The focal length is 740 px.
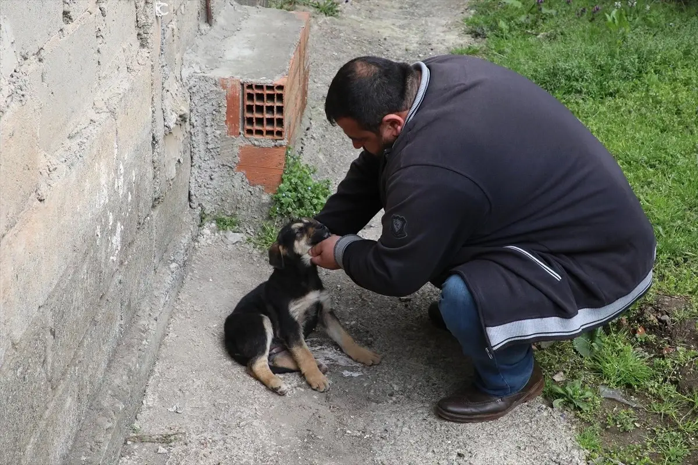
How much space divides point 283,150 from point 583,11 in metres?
5.52

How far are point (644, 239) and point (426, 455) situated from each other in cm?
142

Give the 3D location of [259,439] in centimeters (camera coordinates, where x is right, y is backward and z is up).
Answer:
(-41, -342, -96)

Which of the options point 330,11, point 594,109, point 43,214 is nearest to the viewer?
point 43,214

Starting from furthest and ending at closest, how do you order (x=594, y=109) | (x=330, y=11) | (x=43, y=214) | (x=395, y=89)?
(x=330, y=11)
(x=594, y=109)
(x=395, y=89)
(x=43, y=214)

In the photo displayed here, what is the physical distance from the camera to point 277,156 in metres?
4.78

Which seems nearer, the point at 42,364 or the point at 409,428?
the point at 42,364

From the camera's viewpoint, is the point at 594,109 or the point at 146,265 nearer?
the point at 146,265

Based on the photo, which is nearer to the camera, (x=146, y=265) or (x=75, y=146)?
(x=75, y=146)

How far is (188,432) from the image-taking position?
3.42 metres

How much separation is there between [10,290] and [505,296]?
6.38 ft

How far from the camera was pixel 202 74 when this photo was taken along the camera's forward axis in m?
4.54

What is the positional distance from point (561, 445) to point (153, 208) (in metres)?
2.41

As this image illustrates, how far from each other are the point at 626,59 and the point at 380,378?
189 inches

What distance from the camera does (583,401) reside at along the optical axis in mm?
3723

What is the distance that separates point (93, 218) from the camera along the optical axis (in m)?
2.99

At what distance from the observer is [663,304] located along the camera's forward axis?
14.1 feet

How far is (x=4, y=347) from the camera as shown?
2225mm

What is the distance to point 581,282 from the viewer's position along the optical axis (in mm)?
3297

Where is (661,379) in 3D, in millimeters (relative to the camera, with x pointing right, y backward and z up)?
(1642, -3871, -771)

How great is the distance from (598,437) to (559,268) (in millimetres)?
904

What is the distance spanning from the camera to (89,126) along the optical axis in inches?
116

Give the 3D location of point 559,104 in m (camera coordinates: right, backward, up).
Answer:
(0.99, -3.46, 0.60)
